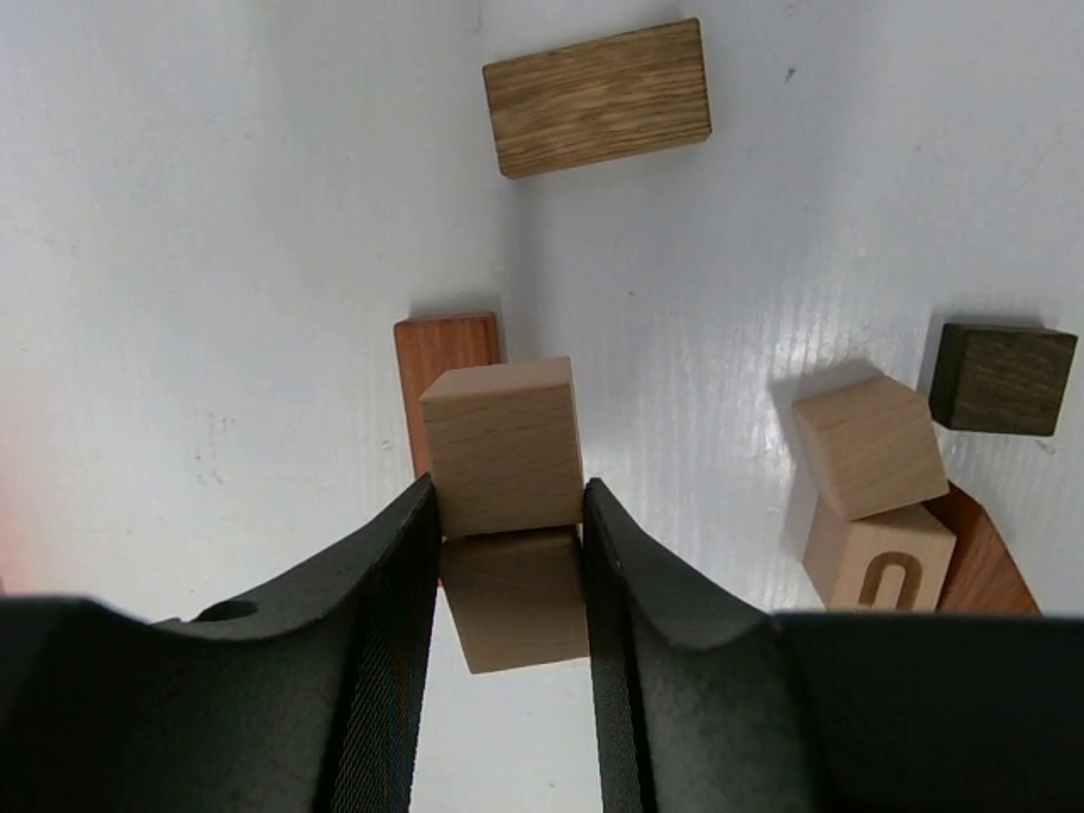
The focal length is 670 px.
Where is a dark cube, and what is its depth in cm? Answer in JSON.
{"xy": [1000, 376], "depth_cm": 18.5}
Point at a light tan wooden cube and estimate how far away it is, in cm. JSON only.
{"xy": [502, 439], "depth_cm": 12.9}
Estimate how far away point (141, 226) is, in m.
0.217
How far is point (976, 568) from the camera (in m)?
0.184
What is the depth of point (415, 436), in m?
0.209
